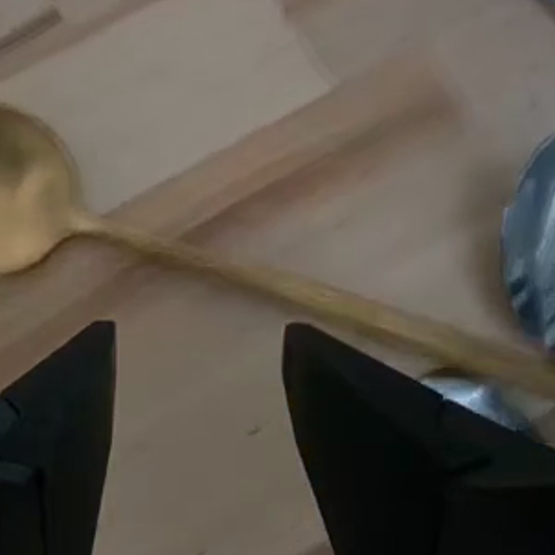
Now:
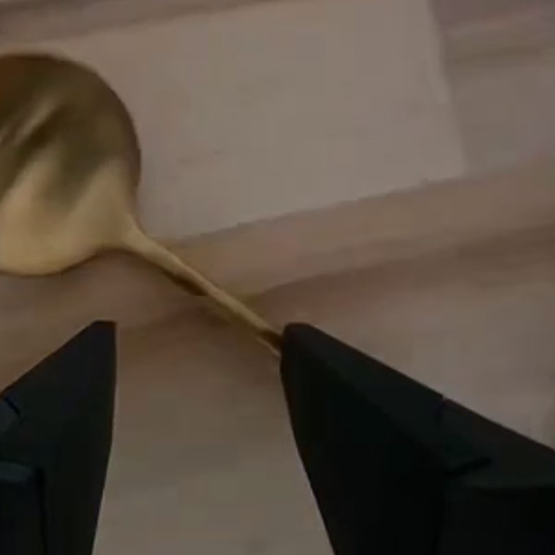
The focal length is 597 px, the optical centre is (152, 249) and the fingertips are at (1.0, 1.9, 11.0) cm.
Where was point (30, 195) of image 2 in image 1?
out of view
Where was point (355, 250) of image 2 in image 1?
[263, 170]
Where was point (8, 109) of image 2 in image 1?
out of view
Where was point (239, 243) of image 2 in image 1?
[172, 192]
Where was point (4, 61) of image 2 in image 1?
out of view
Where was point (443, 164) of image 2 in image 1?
[309, 85]
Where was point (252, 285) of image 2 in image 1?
[189, 222]
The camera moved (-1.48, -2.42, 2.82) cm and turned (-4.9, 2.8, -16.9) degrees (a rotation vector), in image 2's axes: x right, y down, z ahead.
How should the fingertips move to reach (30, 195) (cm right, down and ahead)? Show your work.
Same point in image 1: out of view, so can't triangulate
Depth ≈ 10.5 cm
Right of the camera = (x - centre x) * depth / focal length = (30 - 152) * 10.5 / 597 = -2.1 cm
Down from the camera = (y - centre y) * depth / focal length = (195 - 249) * 10.5 / 597 = -0.9 cm
From the fingertips = (right, down, depth) - fingertips = (-2.1, -0.9, 10.5) - (1.0, 1.9, 11.0) = (-3.1, -2.8, -0.5) cm
If I closed now, would that point be between the fingertips? no
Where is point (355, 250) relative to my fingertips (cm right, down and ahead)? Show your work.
Same point in image 1: (263, 170)
Lens distortion: small
Corrected for the turn = (263, 170) rotated by (4.9, -2.8, 16.9) degrees = (260, 151)
Disparity in y = 151 - 250 = -99 px
Pixels from centre = 151 - 249 = -98 px
Depth = (focal length * move down - pixels from centre * move ahead) / disparity = (597 * (-2.42) - (-98) * 2.82) / (-99) = (-1444.74 - (-276.36)) / (-99) = -1168.38 / (-99) = 11.8 cm
Right of the camera = (x - centre x) * depth / focal length = (355 - 152) * 11.8 / 597 = 4.0 cm
Down from the camera = (y - centre y) * depth / focal length = (250 - 249) * 11.8 / 597 = 0.0 cm
From the fingertips = (right, down, depth) - fingertips = (4.0, 0.0, 11.8) - (1.0, 1.9, 11.0) = (3.0, -1.9, 0.8) cm
If I closed now, would that point be between the fingertips? maybe
